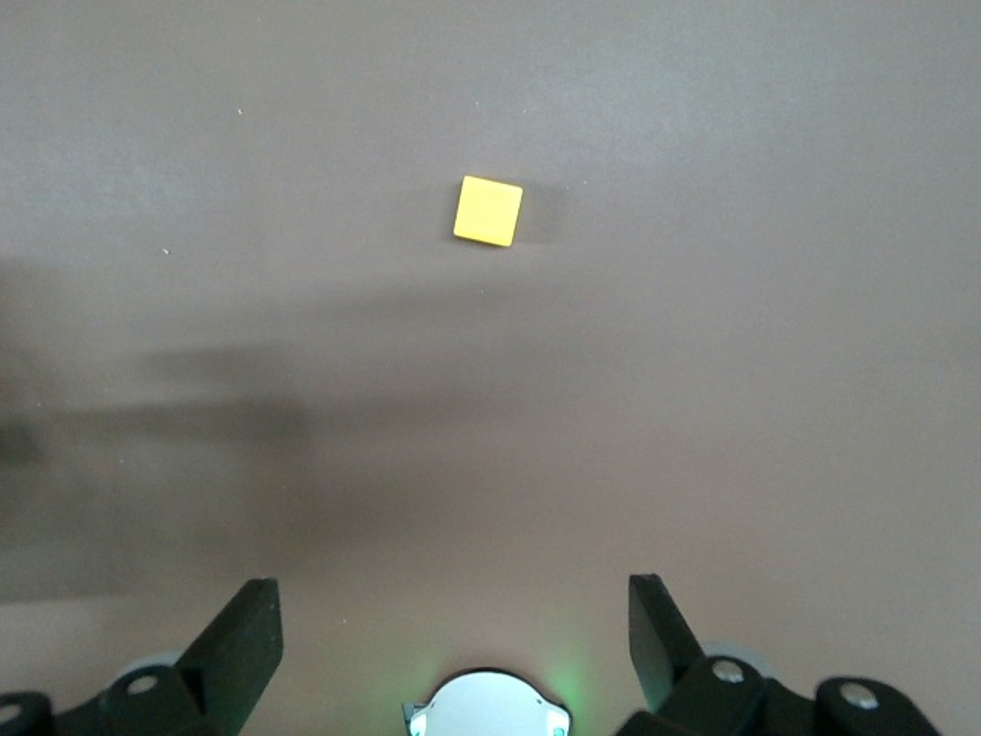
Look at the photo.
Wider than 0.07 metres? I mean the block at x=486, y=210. no
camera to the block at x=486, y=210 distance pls 0.499 metres
